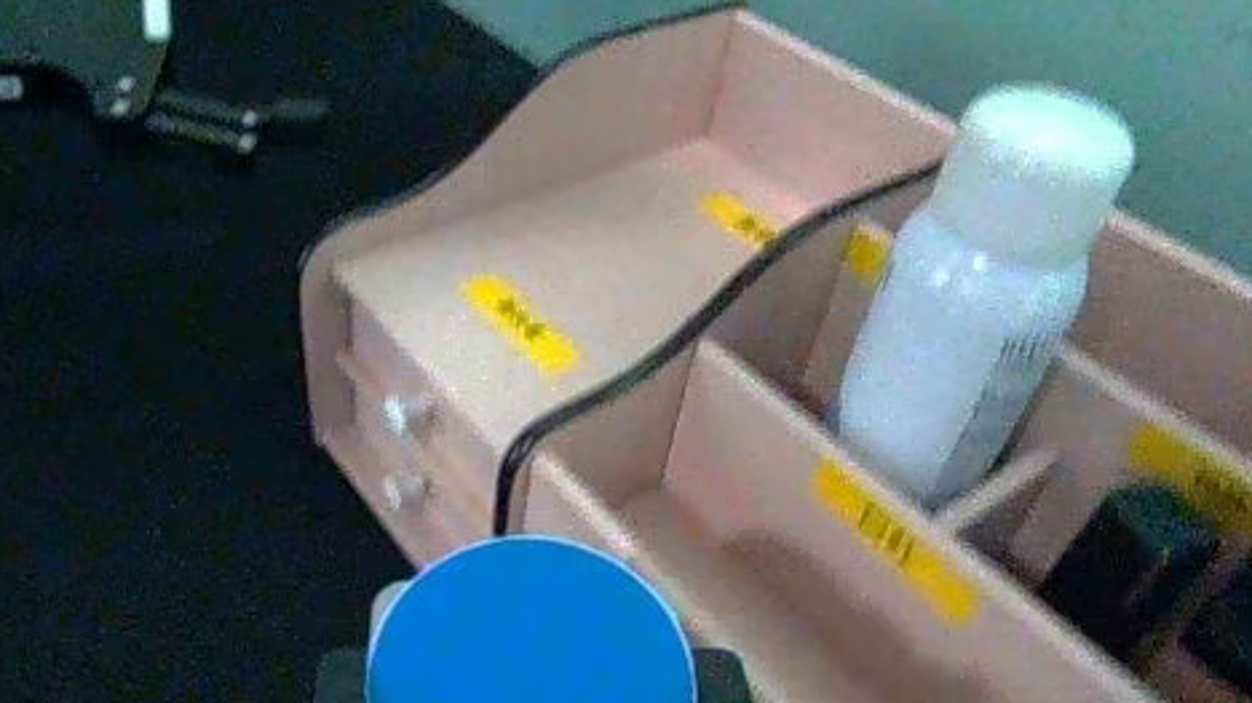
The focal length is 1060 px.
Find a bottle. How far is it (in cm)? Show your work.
Position in the image: (977, 303)
Endpoints: (896, 244), (1062, 330)
Span in pixels = sqrt((1062 - 896)^2 + (330 - 244)^2) = 187 px
Physical span ≈ 4.1 cm
Distance = focal length * physical span / span in pixels = 1060 * 4.1 / 187 = 23.2 cm
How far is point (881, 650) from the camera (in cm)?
27.5
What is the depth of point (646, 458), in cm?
32.0
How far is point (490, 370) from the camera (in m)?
0.32
